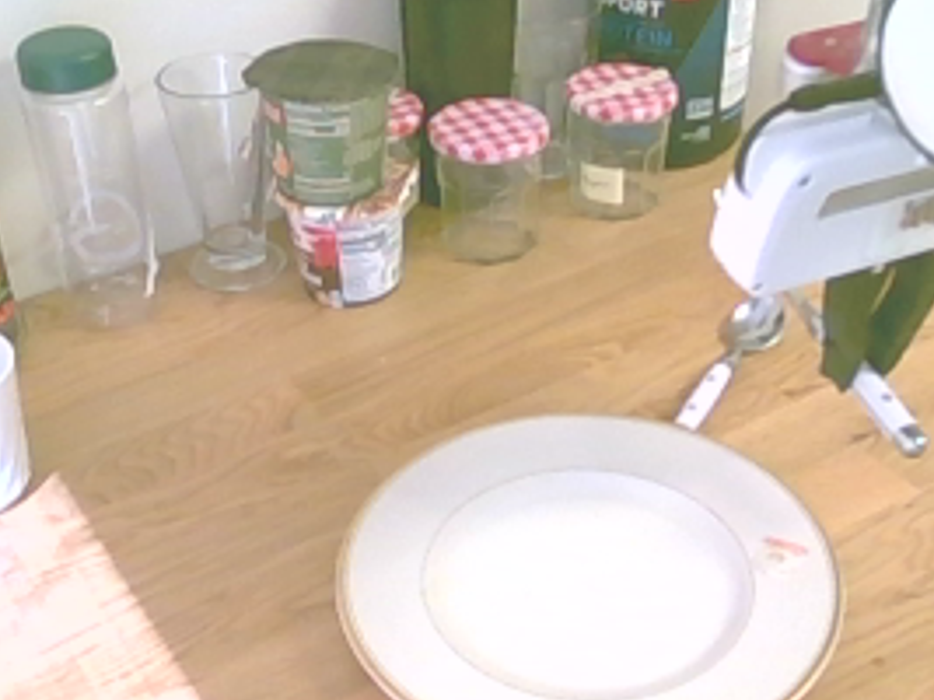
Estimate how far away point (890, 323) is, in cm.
68.5
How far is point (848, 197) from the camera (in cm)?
58.7
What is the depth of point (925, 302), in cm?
67.0
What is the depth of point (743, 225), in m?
0.588
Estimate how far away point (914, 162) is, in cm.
58.4
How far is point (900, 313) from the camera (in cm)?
67.5
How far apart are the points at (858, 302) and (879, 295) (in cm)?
1.0
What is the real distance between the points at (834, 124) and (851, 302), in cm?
11.8
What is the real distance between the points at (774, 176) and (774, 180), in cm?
0.1
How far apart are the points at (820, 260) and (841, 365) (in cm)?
10.8
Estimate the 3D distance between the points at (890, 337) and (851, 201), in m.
0.122
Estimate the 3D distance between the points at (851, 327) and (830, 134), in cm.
13.4
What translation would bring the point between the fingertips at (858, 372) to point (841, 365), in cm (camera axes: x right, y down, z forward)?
-1.2, -0.3, -1.3
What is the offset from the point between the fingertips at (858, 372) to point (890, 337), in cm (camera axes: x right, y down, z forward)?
1.0, -1.7, -2.2
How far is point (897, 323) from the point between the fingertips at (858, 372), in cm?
4.0
